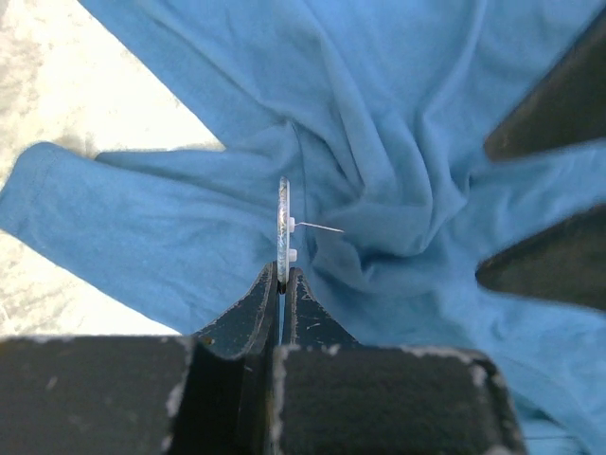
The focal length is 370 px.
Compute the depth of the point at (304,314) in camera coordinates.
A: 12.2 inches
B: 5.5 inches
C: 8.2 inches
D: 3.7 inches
D: 3.7 inches
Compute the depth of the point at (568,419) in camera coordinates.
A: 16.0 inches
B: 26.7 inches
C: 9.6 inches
C: 9.6 inches
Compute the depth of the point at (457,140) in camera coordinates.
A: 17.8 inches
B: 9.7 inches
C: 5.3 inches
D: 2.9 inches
B: 9.7 inches
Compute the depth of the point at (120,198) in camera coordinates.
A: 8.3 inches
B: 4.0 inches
A: 8.3 inches
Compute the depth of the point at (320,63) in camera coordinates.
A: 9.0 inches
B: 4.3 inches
A: 9.0 inches
